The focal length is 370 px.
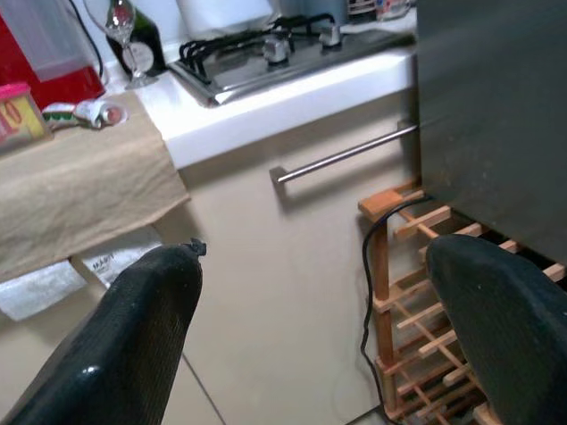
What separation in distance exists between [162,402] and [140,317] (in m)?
0.023

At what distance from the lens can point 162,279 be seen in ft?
0.246

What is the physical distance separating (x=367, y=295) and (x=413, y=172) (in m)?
0.208

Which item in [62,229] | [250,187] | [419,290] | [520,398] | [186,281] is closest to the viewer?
[520,398]

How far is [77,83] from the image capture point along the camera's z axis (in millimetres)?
605

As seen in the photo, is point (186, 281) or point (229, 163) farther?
point (229, 163)

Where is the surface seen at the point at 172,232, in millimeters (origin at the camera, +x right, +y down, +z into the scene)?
(-125, 23, 411)

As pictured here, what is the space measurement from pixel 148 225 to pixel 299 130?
0.194 metres

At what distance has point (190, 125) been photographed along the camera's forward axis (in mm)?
377

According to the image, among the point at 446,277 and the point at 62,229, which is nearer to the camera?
the point at 446,277

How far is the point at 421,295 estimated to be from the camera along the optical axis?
0.577 m

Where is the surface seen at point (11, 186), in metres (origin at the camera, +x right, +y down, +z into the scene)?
(-0.239, -0.023, 0.319)

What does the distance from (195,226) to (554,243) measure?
1.165 ft

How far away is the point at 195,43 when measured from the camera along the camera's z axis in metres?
0.684

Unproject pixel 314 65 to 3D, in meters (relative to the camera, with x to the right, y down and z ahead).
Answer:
(0.037, -0.175, 0.434)

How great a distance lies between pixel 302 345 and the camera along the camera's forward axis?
57.4 centimetres

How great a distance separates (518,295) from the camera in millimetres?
66

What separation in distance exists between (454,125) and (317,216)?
19.3cm

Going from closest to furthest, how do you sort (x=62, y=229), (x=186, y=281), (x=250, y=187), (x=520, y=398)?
1. (x=520, y=398)
2. (x=186, y=281)
3. (x=62, y=229)
4. (x=250, y=187)

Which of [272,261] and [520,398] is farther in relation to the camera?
[272,261]

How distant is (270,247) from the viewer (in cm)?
46.9

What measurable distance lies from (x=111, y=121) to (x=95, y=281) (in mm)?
182

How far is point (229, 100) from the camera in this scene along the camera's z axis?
16.30 inches
